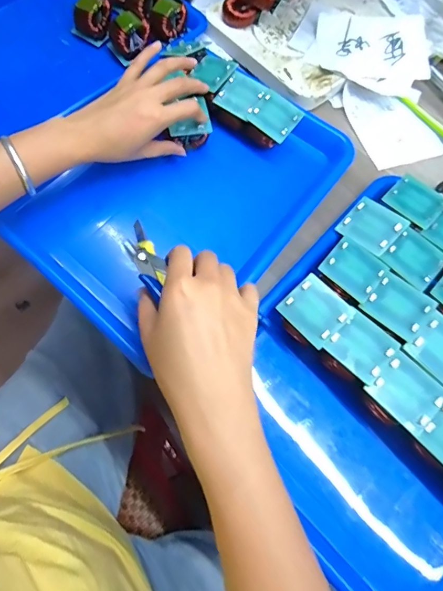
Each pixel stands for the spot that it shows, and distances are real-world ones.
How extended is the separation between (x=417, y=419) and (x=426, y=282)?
0.115 metres

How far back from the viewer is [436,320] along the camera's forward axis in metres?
0.357

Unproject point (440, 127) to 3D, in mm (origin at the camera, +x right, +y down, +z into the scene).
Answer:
(268, -213, 493)

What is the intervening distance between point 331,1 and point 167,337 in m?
0.536

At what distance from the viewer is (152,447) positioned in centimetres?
54.9

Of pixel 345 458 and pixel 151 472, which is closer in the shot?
pixel 345 458

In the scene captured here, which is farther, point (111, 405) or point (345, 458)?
point (111, 405)

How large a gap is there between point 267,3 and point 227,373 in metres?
0.454

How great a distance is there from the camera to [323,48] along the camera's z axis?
0.468 m

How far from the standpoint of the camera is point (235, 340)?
0.852ft

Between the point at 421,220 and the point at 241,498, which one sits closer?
the point at 241,498

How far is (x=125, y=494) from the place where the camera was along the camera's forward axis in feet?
1.756

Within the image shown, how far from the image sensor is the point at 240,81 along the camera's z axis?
0.408 meters

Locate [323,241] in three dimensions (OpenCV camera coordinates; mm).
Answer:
(96, -57, 390)

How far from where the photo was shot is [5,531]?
1.063 feet

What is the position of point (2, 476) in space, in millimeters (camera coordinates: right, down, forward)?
(-231, 184, 418)

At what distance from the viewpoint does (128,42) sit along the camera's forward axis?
0.418 m

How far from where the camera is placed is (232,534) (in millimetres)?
255

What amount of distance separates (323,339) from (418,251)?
12.9 centimetres

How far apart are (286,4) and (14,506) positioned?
2.177 ft

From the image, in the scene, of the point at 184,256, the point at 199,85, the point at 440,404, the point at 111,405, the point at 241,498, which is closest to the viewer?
the point at 241,498

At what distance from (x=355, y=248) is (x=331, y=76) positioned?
24.3cm

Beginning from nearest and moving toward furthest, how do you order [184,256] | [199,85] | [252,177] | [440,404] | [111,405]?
[184,256], [440,404], [199,85], [252,177], [111,405]
